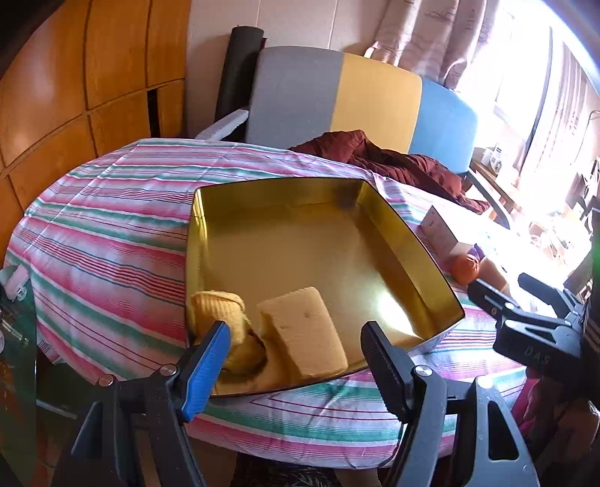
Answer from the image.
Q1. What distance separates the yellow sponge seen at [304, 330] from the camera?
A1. Approximately 17.2 cm.

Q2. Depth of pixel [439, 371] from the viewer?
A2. Approximately 20.5 cm.

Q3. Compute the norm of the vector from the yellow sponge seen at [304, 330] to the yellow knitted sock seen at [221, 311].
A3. Approximately 6.4 cm.

